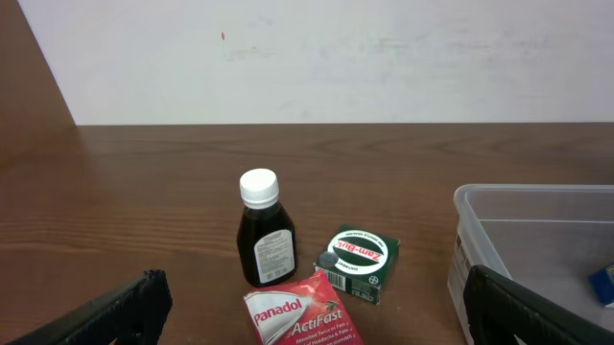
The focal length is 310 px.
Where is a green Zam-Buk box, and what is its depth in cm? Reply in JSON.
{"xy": [357, 260], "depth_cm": 28.1}
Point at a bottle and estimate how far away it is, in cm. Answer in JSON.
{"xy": [267, 234], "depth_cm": 25.7}
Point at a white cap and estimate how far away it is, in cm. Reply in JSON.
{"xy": [259, 186], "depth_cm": 24.3}
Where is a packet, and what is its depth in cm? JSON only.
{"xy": [299, 315], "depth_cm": 22.6}
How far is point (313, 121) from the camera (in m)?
0.61
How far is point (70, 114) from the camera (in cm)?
64.9
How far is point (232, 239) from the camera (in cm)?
34.8
